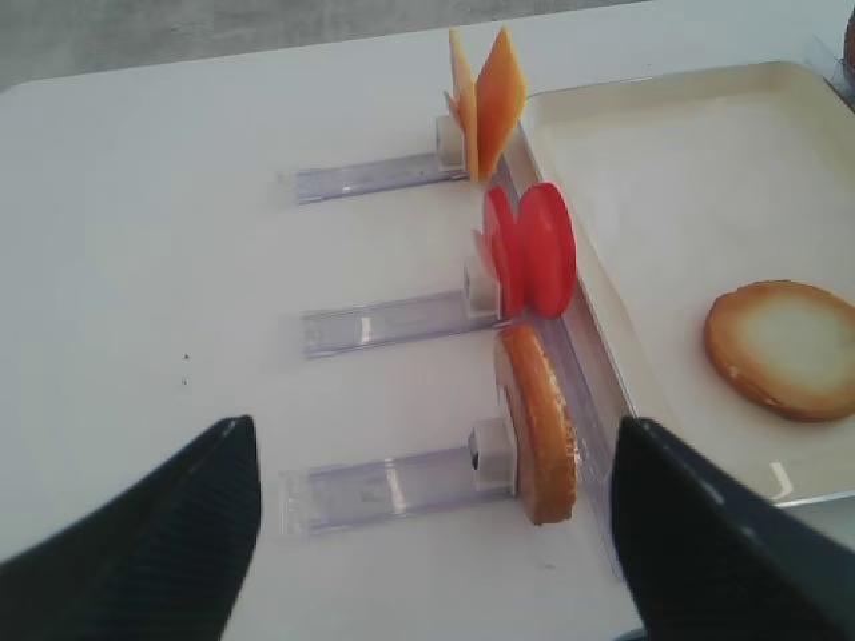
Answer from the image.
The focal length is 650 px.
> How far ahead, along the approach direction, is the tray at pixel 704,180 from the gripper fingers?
Roughly 39.4 cm ahead of the tips.
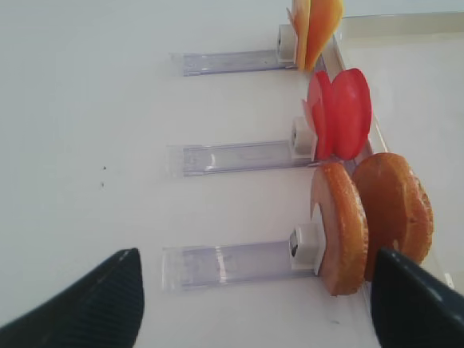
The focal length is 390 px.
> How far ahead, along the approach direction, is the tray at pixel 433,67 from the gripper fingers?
Roughly 38.8 cm ahead of the tips.
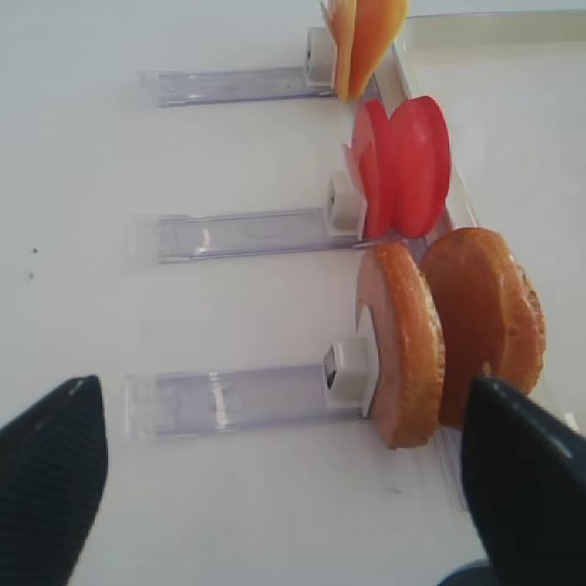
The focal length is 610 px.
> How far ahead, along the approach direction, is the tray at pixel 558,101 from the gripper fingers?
Roughly 38.4 cm ahead of the tips.
